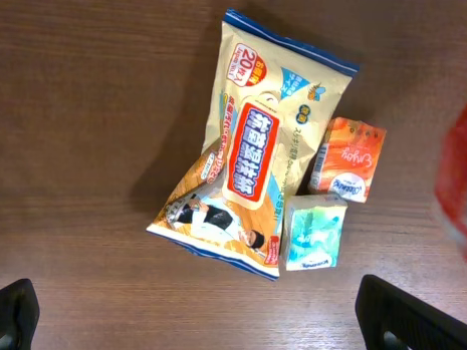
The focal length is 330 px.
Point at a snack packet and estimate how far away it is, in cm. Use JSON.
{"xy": [282, 80], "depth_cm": 30.1}
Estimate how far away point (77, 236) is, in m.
0.328
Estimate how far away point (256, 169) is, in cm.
30.2
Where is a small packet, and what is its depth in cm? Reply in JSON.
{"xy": [354, 139], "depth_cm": 31.4}
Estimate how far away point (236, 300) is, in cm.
34.8
